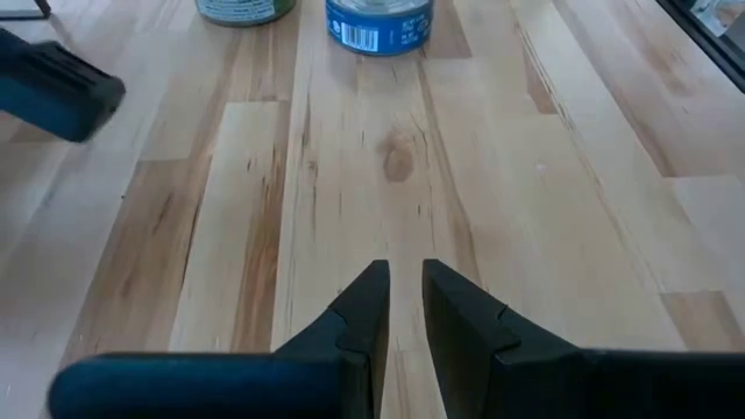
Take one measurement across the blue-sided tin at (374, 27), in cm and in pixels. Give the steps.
Real size ~ 7.7 cm
Opposite edges: (327, 27), (430, 27)
Apparent size = 430 - 327 = 103 px
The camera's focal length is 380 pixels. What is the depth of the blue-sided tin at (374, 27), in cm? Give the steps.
Depth = focal length * real size / apparent size = 380 * 7.7 / 103 = 28.4 cm
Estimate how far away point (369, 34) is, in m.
0.27
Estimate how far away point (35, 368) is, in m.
0.15
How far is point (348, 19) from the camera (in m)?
0.27
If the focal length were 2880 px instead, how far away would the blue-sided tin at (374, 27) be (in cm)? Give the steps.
Depth = focal length * real size / apparent size = 2880 * 7.7 / 103 = 215.3 cm
